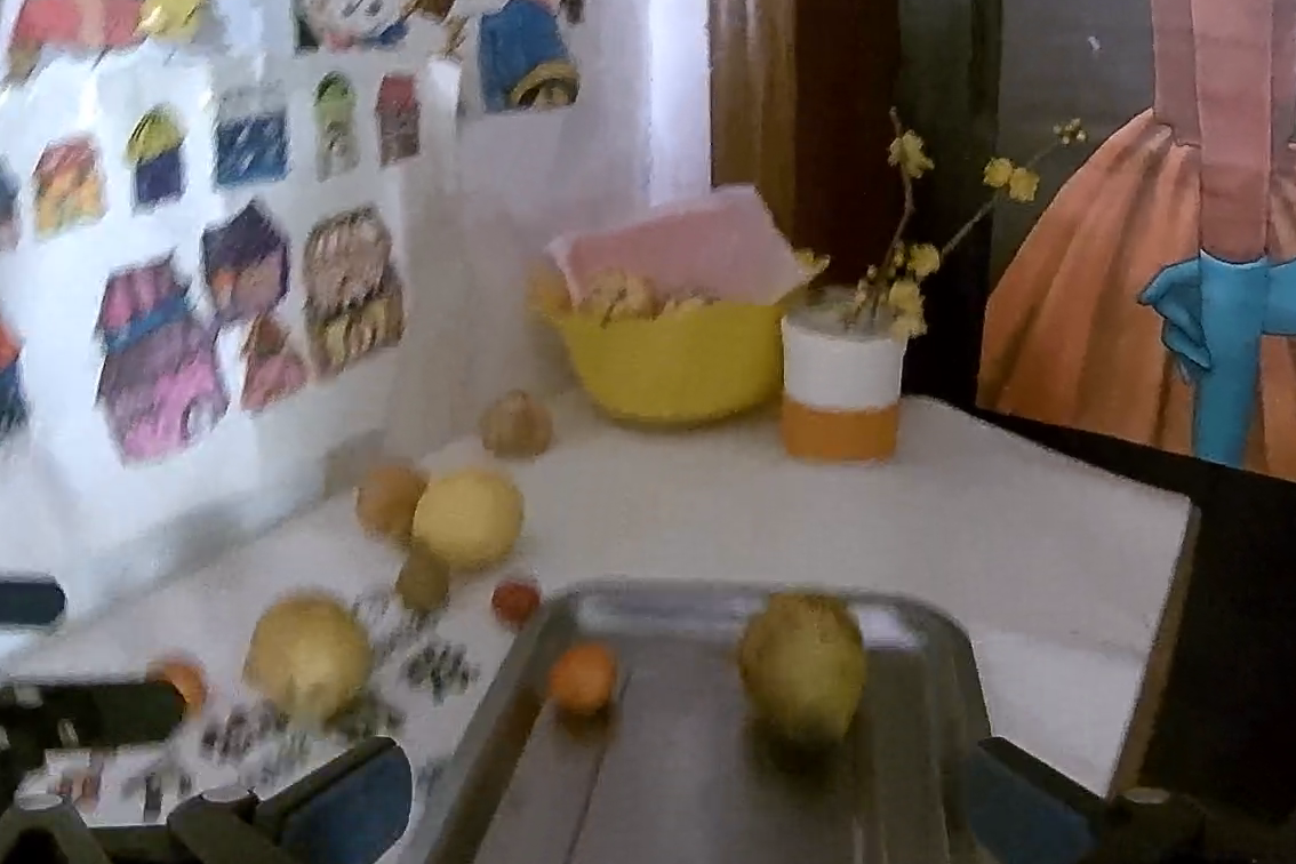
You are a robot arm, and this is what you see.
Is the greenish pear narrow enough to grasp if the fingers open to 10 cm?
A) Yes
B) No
A
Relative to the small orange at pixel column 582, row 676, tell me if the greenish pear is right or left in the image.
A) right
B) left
A
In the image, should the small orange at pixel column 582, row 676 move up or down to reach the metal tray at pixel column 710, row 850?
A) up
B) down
B
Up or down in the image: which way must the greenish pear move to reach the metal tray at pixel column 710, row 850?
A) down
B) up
A
